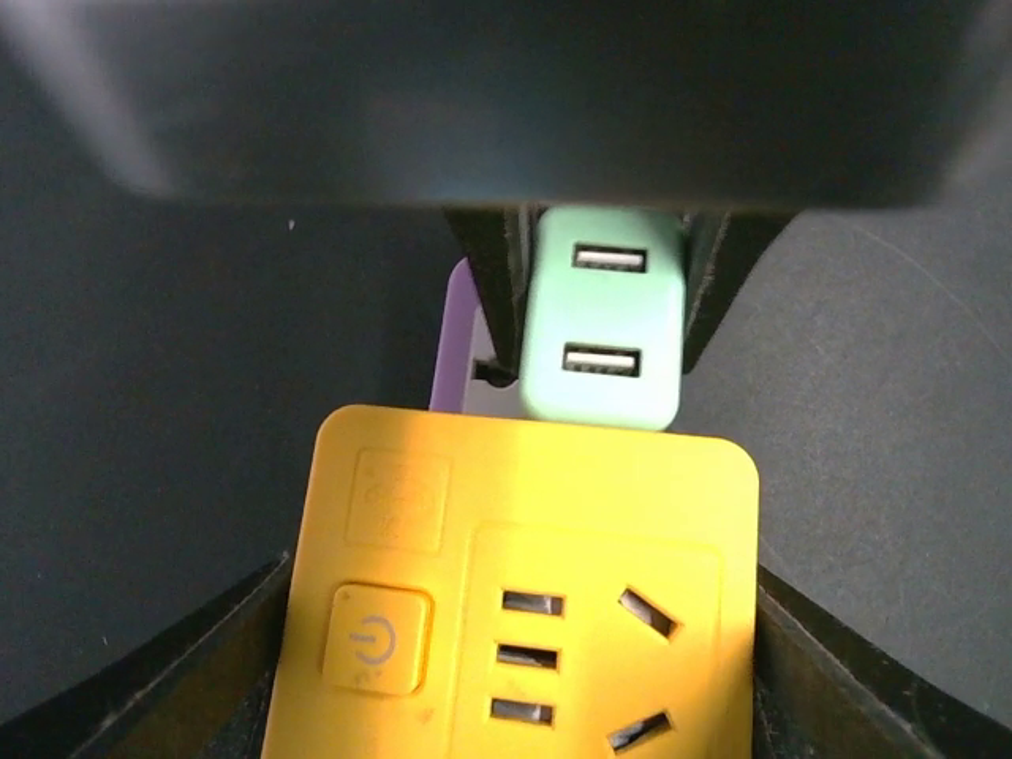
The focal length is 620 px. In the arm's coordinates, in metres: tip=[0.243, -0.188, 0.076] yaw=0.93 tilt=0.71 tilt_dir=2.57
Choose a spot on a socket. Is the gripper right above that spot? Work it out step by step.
Socket: pixel (522, 585)
Going straight down, the gripper lands at: (511, 598)
Offset right in the picture ≈ 0.003 m
Offset up in the picture ≈ 0.003 m
Picture right, in the arm's axes = (cos(yaw), sin(yaw)) = (cos(0.93), sin(0.93)) = (0.598, 0.802)
Picture up, in the arm's axes = (-sin(yaw), cos(yaw)) = (-0.802, 0.598)
Move = offset right × picture right + offset up × picture up = 0.003 × (0.598, 0.802) + 0.003 × (-0.802, 0.598) = (-0.001, 0.004) m
Target = tip + move = (0.243, -0.188) + (-0.001, 0.004) = (0.242, -0.184) m
Length of the move = √((-0.001)² + 0.004²) = 0.004 m
Lined up (within 0.02 m)? 0.004 < 0.02, so yes
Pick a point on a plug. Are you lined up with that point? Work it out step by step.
Plug: pixel (603, 324)
Going straight down, the gripper lands at: (511, 598)
Offset right in the picture ≈ 0.016 m
Offset up in the picture ≈ 0.043 m
Picture right, in the arm's axes = (cos(yaw), sin(yaw)) = (cos(0.93), sin(0.93)) = (0.598, 0.802)
Picture up, in the arm's axes = (-sin(yaw), cos(yaw)) = (-0.802, 0.598)
Move = offset right × picture right + offset up × picture up = 0.016 × (0.598, 0.802) + 0.043 × (-0.802, 0.598) = (-0.025, 0.039) m
Target = tip + move = (0.243, -0.188) + (-0.025, 0.039) = (0.218, -0.149) m
Length of the move = √((-0.025)² + 0.039²) = 0.046 m
Lined up (within 0.02 m)? 0.046 ≥ 0.02, so no
